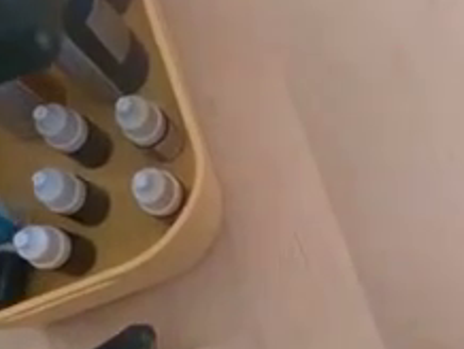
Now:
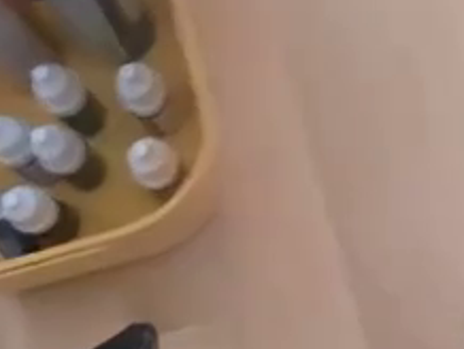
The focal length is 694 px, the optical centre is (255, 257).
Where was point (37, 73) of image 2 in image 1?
[38, 113]
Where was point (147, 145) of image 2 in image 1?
[148, 175]
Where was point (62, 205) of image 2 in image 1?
[74, 238]
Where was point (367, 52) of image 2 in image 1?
[364, 56]
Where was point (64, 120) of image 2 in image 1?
[69, 155]
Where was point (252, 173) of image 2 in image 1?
[258, 190]
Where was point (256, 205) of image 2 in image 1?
[264, 222]
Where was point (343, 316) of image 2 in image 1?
[359, 327]
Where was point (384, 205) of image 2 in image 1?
[392, 211]
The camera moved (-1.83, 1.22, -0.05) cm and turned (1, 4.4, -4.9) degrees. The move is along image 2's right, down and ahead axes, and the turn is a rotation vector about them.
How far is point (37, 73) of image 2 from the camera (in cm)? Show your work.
In image 1: (38, 113)
Lens distortion: small
Without the rotation = (38, 113) rotated by (-1, -4.4, 4.9) degrees = (-8, 101)
Parallax in x = -8 - 37 = -45 px
Pixels from centre = -8 - 255 = -263 px
Depth = (focal length · move right - pixels from centre · move ahead) / parallax = (694 · (-1.83) - (-263) · (-0.05)) / (-45) = (-1270.02 - 13.15) / (-45) = -1283.17 / (-45) = 28.5 cm
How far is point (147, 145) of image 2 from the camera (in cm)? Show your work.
In image 1: (148, 175)
Lens distortion: small
Without the rotation = (148, 175) rotated by (-1, -4.4, 4.9) degrees = (100, 175)
Parallax in x = 100 - 147 = -47 px
Pixels from centre = 100 - 255 = -155 px
Depth = (focal length · move right - pixels from centre · move ahead) / parallax = (694 · (-1.83) - (-155) · (-0.05)) / (-47) = (-1270.02 - 7.75) / (-47) = -1277.77 / (-47) = 27.2 cm
